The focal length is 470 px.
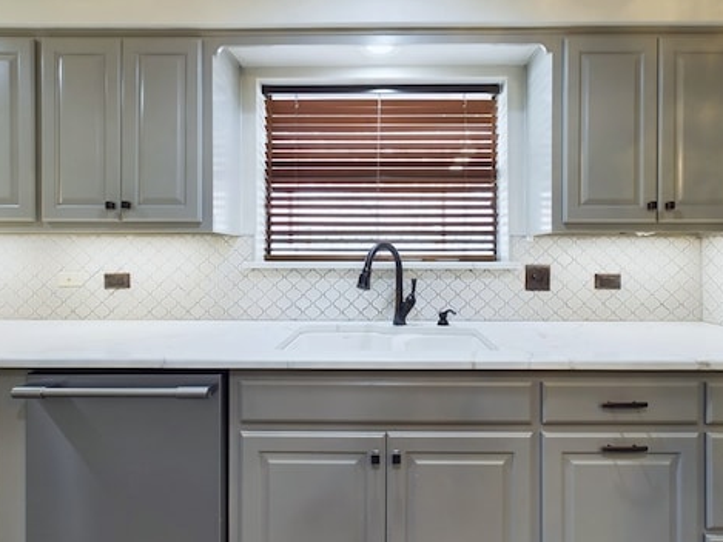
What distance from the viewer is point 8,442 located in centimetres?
154

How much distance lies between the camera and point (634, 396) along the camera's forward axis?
1.41 metres

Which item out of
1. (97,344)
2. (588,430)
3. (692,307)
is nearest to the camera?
(588,430)

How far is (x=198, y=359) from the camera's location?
1.47m

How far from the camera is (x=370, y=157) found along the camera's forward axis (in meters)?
2.28

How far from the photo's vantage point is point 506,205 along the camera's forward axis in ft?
7.12

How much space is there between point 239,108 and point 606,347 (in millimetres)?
1849

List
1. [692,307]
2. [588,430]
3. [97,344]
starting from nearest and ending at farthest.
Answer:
[588,430] < [97,344] < [692,307]

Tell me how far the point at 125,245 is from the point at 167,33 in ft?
3.15

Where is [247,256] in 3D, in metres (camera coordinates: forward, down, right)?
(2.25, -0.07, -0.53)

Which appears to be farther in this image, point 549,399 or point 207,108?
point 207,108

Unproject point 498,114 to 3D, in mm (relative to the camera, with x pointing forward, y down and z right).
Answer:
(2210, -760, 668)

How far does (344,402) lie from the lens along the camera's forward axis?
146 cm

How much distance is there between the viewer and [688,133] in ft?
5.60

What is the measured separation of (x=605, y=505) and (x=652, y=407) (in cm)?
34

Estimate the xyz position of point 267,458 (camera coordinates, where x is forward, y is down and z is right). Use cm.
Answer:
(149, 58, -29)

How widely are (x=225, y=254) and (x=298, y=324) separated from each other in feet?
1.55

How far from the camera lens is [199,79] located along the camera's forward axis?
184cm

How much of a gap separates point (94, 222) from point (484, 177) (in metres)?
1.71

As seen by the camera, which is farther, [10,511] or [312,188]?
[312,188]

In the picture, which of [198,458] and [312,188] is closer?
[198,458]

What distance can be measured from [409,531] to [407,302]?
35.7 inches

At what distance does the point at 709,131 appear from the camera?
1.70 m
